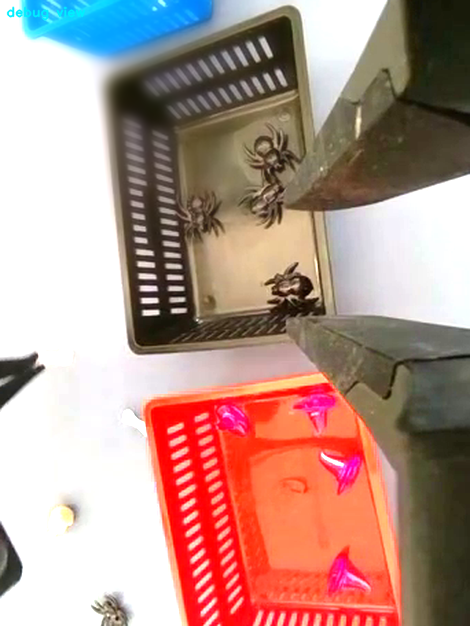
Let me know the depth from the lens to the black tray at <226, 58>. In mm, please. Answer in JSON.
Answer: {"estimate_mm": 230}
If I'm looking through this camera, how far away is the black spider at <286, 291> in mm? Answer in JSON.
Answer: {"estimate_mm": 259}
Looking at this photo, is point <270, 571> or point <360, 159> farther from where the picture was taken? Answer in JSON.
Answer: {"estimate": "point <270, 571>"}
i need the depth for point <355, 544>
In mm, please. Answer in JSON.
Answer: {"estimate_mm": 248}
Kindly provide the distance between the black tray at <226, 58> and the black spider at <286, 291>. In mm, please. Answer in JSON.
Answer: {"estimate_mm": 129}
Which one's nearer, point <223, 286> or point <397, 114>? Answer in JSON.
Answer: {"estimate": "point <397, 114>"}
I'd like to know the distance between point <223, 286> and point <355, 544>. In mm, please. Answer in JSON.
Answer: {"estimate_mm": 166}
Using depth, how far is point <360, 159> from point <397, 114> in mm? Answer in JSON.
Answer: {"estimate_mm": 14}
